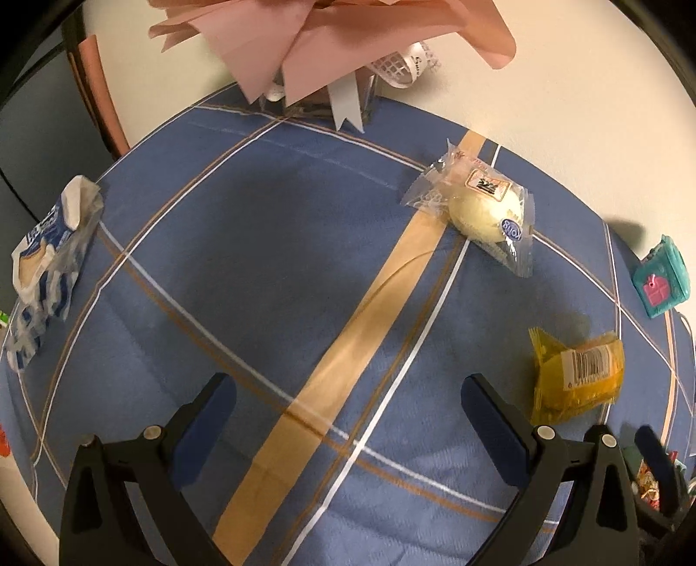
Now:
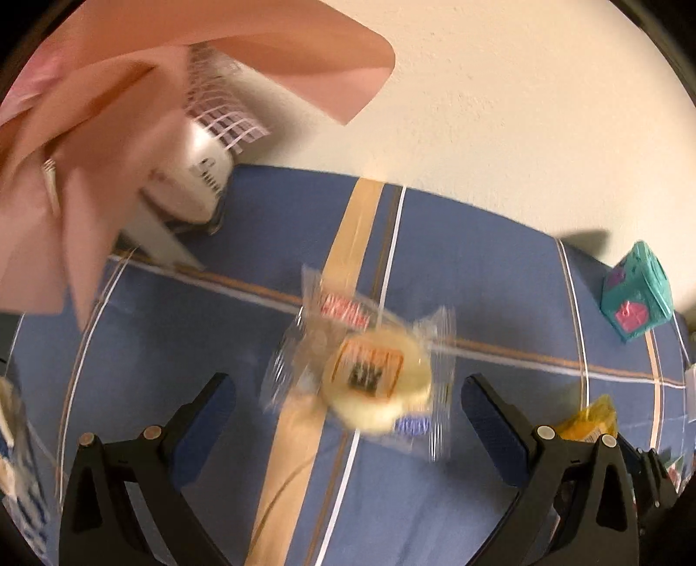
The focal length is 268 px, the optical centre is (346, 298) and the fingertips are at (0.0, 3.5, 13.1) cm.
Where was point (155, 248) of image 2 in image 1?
[339, 107]
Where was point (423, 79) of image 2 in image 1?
[523, 75]
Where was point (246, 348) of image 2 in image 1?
[389, 180]
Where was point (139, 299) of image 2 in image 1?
[295, 140]
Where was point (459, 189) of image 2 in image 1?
[537, 158]
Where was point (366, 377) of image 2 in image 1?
[488, 186]
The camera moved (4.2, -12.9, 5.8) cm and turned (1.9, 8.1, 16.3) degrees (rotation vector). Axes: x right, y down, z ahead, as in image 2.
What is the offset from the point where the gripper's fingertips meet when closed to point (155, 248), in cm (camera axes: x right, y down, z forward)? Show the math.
Same point in image 1: (339, 107)
Lens distortion: too large to triangulate
Depth ≈ 14.1 cm
Right of the camera ≈ -12.5 cm
Down from the camera ≈ -3.3 cm
Offset = (right, down, depth) - fingertips = (-12.5, -3.3, 14.1) - (0.0, 3.5, 13.1) = (-12.5, -6.8, 1.0) cm
Between the fingers? no
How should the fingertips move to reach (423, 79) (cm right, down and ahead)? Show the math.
Same point in image 1: (523, 75)
Lens distortion: too large to triangulate
Depth ≈ 15.1 cm
Right of the camera ≈ 6.0 cm
Down from the camera ≈ -17.1 cm
Offset = (right, down, depth) - fingertips = (6.0, -17.1, 15.1) - (0.0, 3.5, 13.1) = (6.0, -20.6, 2.0) cm
Between the fingers? no
